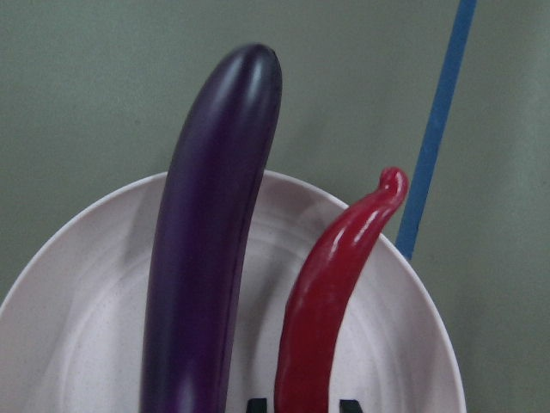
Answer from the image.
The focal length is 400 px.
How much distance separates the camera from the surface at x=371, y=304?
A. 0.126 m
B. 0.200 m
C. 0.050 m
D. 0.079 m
B.
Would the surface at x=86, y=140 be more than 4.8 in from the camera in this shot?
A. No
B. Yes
B.
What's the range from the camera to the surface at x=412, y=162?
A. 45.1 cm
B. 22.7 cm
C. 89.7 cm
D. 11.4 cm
B.
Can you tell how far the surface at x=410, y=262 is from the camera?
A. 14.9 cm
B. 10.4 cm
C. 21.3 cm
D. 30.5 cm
C.
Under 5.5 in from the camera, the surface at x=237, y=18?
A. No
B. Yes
A.
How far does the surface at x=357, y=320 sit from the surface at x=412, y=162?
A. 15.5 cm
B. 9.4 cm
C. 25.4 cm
B.
